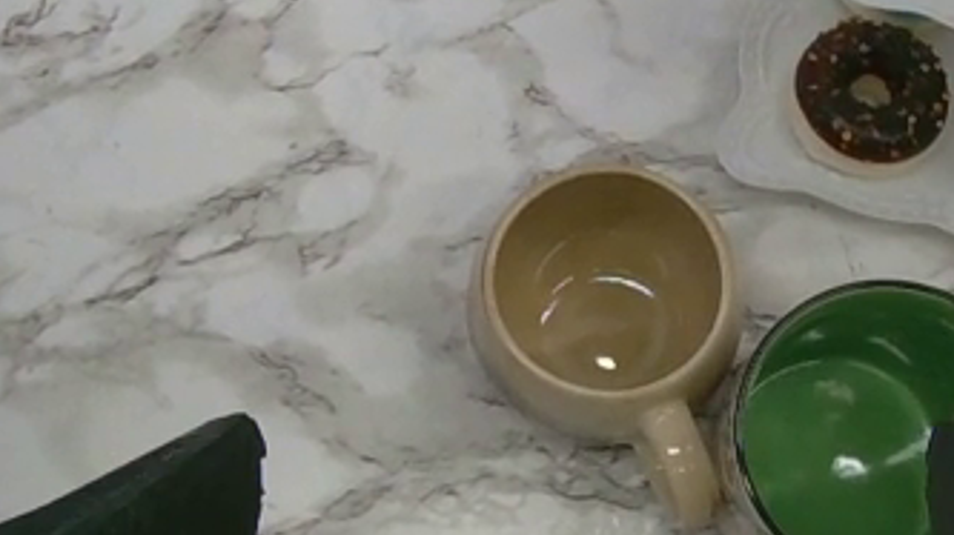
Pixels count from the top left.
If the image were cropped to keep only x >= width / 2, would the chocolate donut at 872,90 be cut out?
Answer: No
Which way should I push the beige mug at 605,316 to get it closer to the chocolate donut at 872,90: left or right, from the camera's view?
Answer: Right
